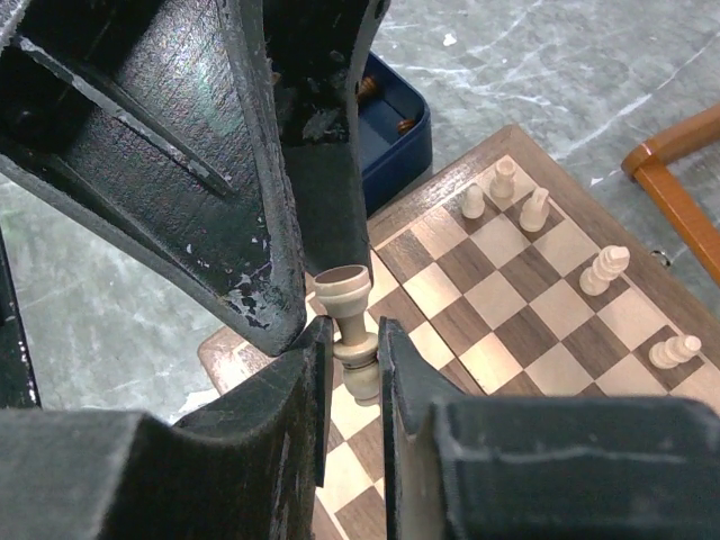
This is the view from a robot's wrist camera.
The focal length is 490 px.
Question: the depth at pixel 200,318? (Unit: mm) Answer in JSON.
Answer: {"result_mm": 384}

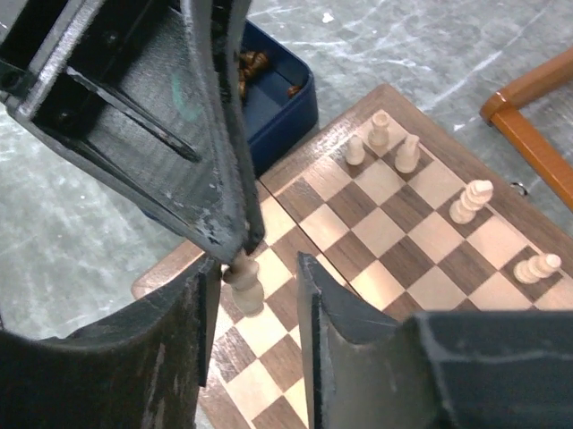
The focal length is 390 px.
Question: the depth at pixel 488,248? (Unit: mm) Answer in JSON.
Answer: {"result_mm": 291}

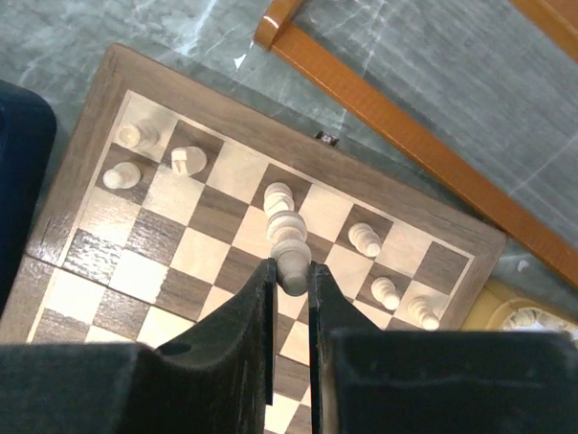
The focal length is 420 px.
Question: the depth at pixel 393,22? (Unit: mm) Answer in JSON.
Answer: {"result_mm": 274}

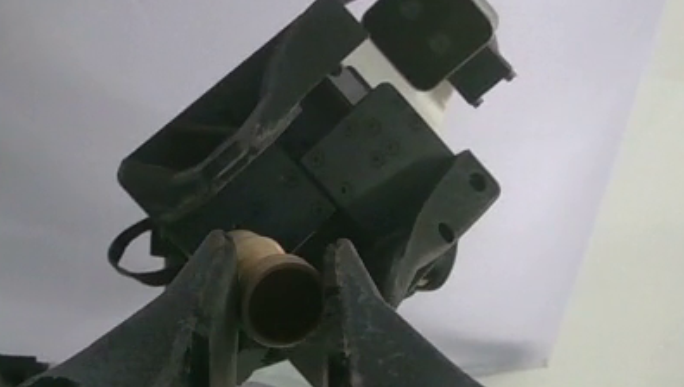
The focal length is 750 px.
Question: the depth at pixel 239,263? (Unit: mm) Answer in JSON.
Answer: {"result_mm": 143}

